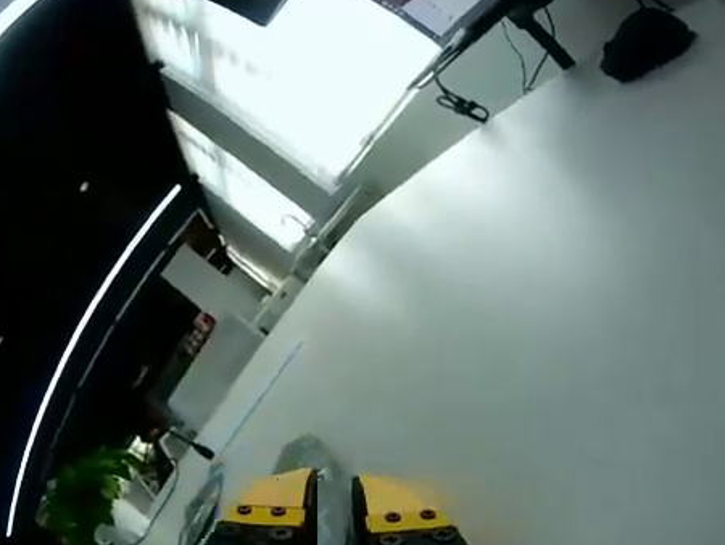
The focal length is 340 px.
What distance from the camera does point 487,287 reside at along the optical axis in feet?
0.61

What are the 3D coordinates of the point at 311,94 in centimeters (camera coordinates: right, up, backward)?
(-25.1, 92.8, -158.5)

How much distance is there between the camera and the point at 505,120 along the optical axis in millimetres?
419

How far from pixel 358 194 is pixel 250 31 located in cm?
108.0

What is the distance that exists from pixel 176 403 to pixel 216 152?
244.2 cm

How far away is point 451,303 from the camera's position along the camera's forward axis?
0.21 meters

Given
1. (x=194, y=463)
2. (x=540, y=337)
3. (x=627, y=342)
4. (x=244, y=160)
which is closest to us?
(x=627, y=342)

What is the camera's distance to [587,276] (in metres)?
0.12

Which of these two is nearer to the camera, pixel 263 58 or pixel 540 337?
pixel 540 337

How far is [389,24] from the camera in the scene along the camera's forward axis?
1.01m

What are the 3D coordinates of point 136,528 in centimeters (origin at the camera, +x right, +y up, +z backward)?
(-61.2, -66.6, -56.8)

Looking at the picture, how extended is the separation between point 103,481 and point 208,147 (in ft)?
9.58

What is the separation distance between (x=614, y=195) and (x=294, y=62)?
1.71 metres

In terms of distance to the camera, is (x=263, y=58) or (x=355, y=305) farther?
(x=263, y=58)

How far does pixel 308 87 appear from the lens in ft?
5.11

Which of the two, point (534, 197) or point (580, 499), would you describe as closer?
point (580, 499)

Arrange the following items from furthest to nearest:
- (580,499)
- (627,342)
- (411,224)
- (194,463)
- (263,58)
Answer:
(263,58) → (194,463) → (411,224) → (627,342) → (580,499)

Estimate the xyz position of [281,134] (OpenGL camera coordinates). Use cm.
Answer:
(-51.5, 90.5, -205.2)

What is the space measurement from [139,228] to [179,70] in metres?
2.24

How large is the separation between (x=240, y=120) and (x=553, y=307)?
8.000 feet

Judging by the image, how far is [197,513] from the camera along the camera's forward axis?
0.31 m

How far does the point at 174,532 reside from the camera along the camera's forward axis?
1.149 ft

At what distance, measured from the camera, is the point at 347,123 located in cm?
163.6
